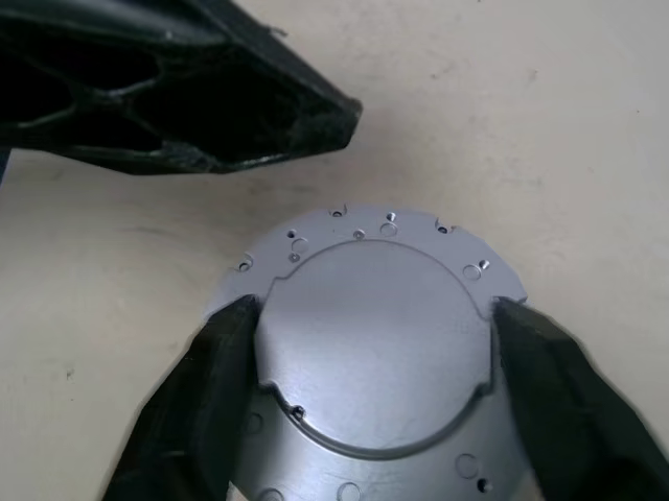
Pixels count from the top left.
The spot at 395,452 is how far from the camera? (Unit: centimeters) Round it.
Answer: Around 8 centimetres
From this vantage point, how far off is the lid at 371,344? (Unit: centimeters) Round it.
Answer: Around 9 centimetres
what's the real distance the lid at 371,344 to the spot at 467,448
(Unit: centimeters) Round it.
Answer: Around 3 centimetres
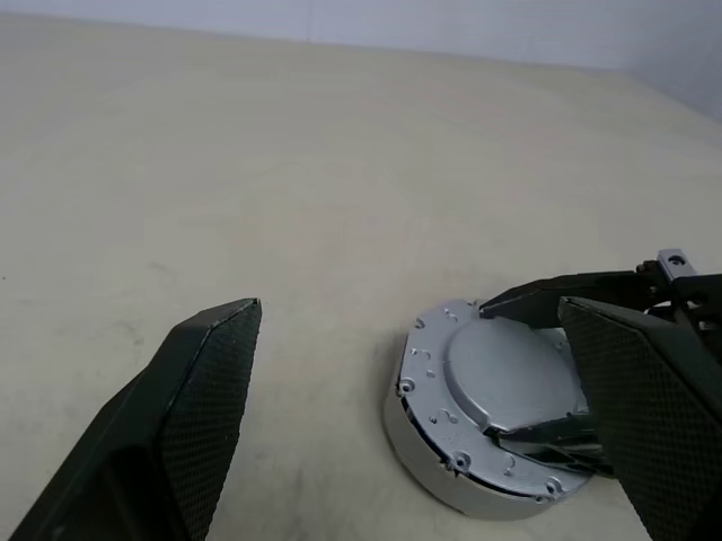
The motor housing at 484,410 is how far from the camera? (Unit: centimeters) Round it.
Answer: Around 17 centimetres
From this vantage point, how far off is the spot at 552,444? (Unit: centimeters) Round it.
Answer: Around 15 centimetres
what's the real distance the spot at 174,349 to the motor housing at 484,410
(Unit: centimeters) Round it.
Answer: Around 13 centimetres
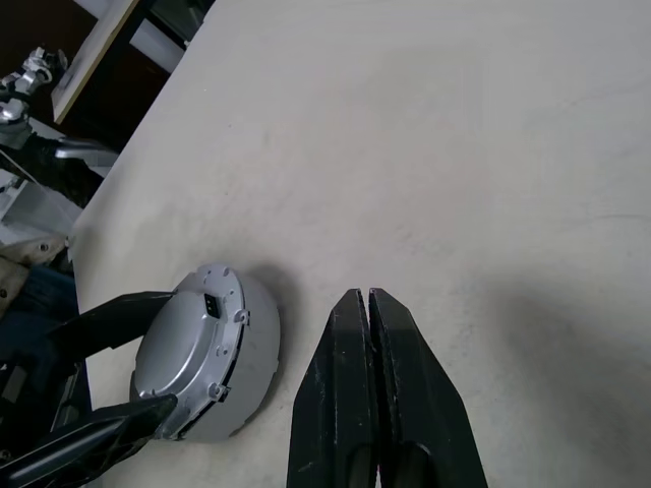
The spot at 580,237 is how far from the camera? (Unit: centimeters) Round it.
Answer: Around 13 centimetres
From this vantage point, how far off is the spot at 412,157? (Unit: centimeters) Round it.
Answer: Around 19 centimetres
what's the real distance the spot at 513,140 to the lid at 181,351
(Unit: centimeters) Round it.
Answer: Around 17 centimetres
